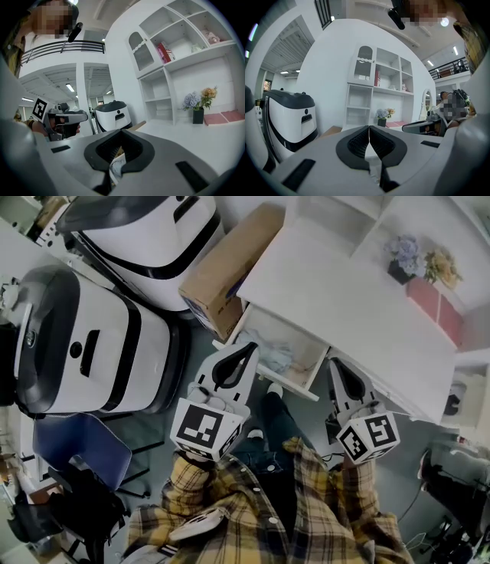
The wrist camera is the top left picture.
I need to know which of the surface at <135, 70> and the surface at <144, 53> is farther from the camera.
(A) the surface at <135, 70> (B) the surface at <144, 53>
Answer: (A) the surface at <135, 70>
What's the range from the camera to the surface at <156, 118>?
(A) 29.4 centimetres (B) 130.8 centimetres (C) 62.0 centimetres
Answer: (C) 62.0 centimetres
Find the distance between the surface at <159, 69> and the camera.
(A) 40.0 centimetres (B) 25.0 centimetres
Answer: (A) 40.0 centimetres
